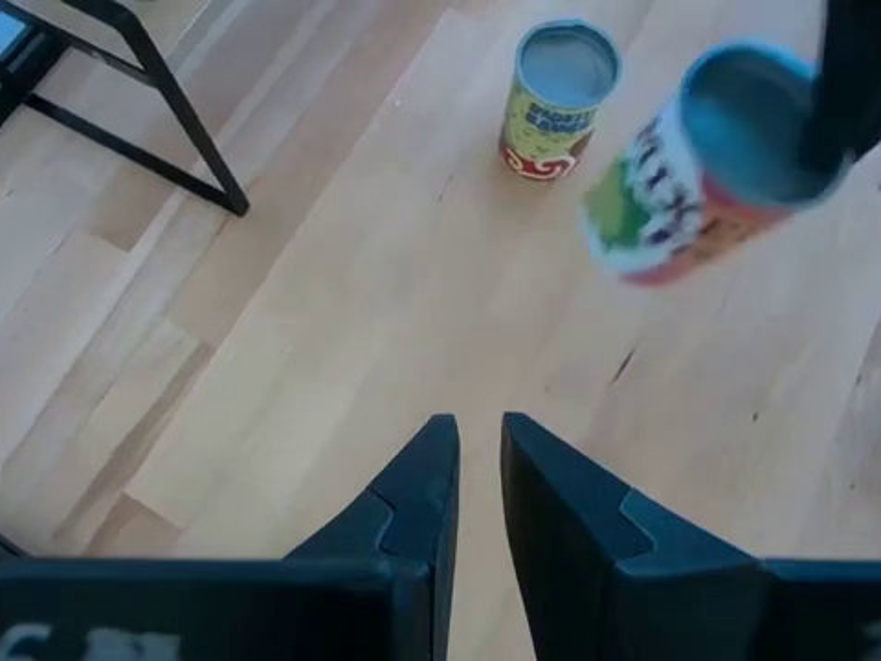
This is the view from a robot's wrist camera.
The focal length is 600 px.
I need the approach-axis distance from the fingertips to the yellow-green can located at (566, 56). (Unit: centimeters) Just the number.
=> 30.1
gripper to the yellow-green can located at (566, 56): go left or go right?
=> right
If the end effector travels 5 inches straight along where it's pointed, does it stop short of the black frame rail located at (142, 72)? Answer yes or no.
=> yes
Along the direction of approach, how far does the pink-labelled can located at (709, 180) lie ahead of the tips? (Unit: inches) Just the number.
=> 4.4
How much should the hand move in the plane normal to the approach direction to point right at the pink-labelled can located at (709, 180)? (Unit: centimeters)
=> right: 8.9; up: 3.7
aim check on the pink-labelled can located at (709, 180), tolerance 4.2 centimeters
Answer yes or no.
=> no
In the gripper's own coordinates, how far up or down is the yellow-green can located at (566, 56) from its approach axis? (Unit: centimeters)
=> up: 9.3
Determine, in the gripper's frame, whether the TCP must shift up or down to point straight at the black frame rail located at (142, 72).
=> up
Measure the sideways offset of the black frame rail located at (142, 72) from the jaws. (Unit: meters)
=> left: 0.142
